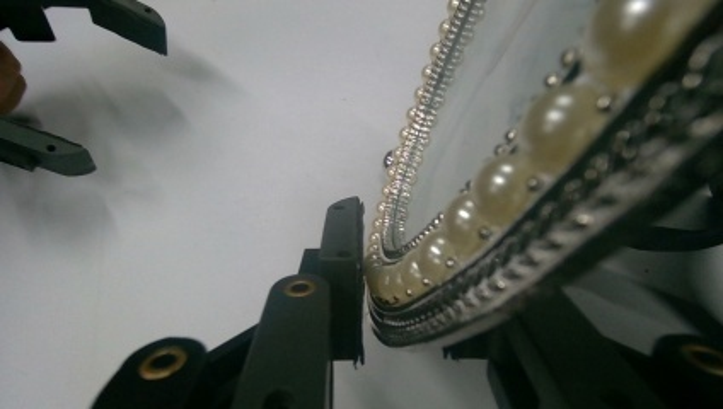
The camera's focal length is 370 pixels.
Give me the range from the camera to point (237, 172).
roughly 18.6cm
For this image, determine the depth of point (31, 113).
roughly 24.9cm
Distance from camera to point (299, 125) minus distance to point (705, 276): what is it?
roughly 7.7cm
Depth of point (231, 324) from the viewer?
roughly 14.0cm
